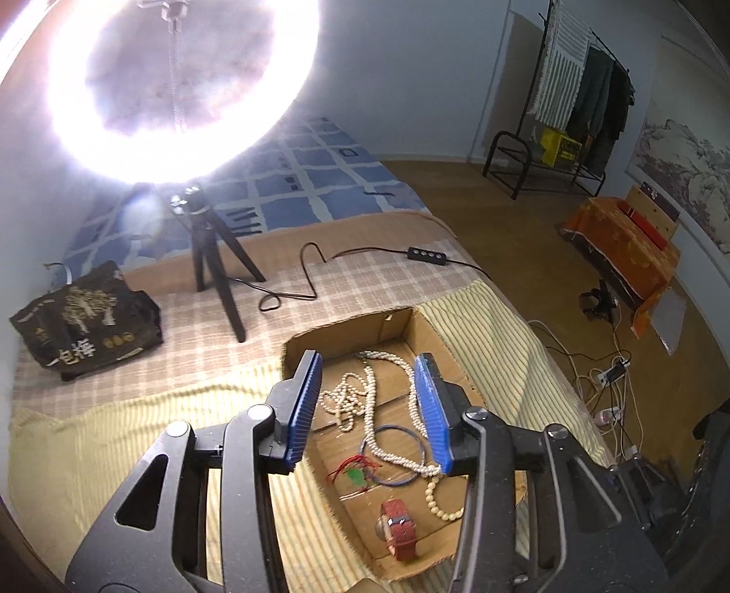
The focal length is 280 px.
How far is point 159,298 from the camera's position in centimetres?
36.7

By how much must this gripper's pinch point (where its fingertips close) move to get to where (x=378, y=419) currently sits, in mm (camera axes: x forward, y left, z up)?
(158, -15, -112)

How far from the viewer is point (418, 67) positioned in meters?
1.286

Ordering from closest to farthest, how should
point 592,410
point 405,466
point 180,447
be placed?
point 180,447 → point 405,466 → point 592,410

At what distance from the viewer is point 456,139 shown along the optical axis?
5.819 ft

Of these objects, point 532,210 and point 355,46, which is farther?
point 532,210

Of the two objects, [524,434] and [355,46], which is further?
[355,46]

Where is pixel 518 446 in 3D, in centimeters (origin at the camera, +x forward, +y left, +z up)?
(6.4, -4.5, -4.6)

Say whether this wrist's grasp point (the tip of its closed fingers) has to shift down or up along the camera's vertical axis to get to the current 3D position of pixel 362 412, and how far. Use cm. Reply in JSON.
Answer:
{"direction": "down", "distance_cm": 10.1}

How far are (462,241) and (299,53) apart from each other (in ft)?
3.629

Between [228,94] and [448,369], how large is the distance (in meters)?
0.358

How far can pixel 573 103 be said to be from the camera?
1.255 metres

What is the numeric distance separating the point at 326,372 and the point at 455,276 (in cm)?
27.9

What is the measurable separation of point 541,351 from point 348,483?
33.8 centimetres

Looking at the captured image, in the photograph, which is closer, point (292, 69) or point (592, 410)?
point (292, 69)

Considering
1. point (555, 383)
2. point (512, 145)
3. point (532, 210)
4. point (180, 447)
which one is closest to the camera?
point (180, 447)

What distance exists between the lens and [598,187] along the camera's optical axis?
6.985 feet

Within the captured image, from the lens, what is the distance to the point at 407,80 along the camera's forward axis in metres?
1.342

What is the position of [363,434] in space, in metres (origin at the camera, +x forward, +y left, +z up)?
(0.277, 0.002, -0.159)

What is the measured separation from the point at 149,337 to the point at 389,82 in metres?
1.690

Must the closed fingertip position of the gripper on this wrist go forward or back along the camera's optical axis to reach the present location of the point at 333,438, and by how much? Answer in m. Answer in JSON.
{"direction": "forward", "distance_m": 0.139}

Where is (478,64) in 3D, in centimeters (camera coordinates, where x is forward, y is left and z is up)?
(132.4, -75.9, 149.9)

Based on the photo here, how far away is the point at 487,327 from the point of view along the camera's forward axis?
0.392 m

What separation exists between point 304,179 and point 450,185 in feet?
3.723

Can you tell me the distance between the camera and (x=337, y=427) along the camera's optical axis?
27.8cm

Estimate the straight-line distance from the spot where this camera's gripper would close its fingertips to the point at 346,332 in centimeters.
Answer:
18.8

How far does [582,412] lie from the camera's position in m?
0.307
